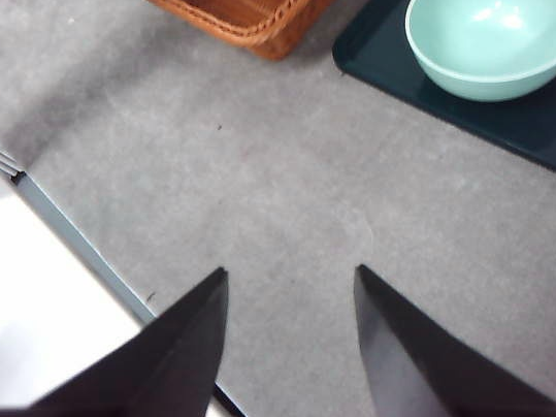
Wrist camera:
Figure out the three-component gripper-frame offset to the teal bowl at pixel (501,17).
right by 17.1 cm; up by 5.1 cm; forward by 29.1 cm
